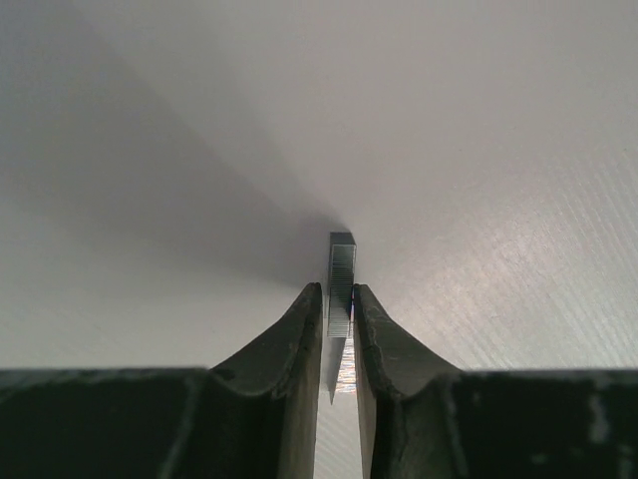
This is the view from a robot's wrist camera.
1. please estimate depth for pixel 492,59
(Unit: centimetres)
13.3 cm.
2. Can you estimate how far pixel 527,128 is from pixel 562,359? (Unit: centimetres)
10.3 cm.
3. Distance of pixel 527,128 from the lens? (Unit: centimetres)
14.2 cm.
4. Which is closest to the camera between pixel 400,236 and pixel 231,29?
Pixel 231,29.
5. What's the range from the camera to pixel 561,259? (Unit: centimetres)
16.1 cm.
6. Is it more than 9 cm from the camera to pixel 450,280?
Yes.
